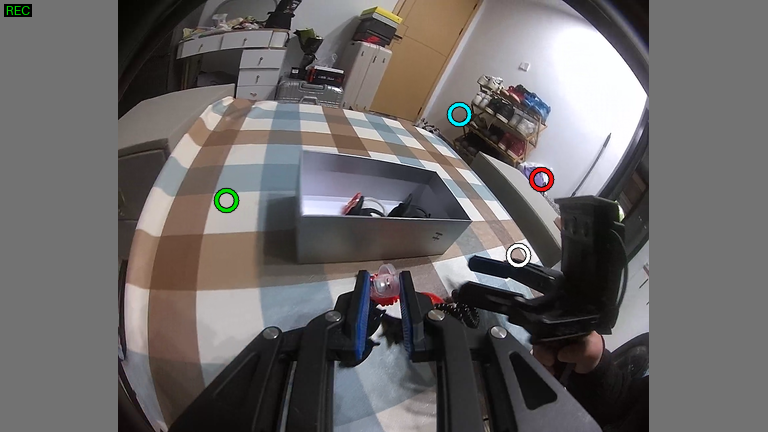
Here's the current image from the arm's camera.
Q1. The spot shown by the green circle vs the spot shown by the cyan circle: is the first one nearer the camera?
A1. Yep.

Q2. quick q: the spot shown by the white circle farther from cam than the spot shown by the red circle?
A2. Nope.

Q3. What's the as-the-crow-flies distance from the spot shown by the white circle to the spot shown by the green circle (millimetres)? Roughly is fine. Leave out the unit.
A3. 480

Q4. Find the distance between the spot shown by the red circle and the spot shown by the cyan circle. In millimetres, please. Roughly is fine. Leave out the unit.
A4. 1237

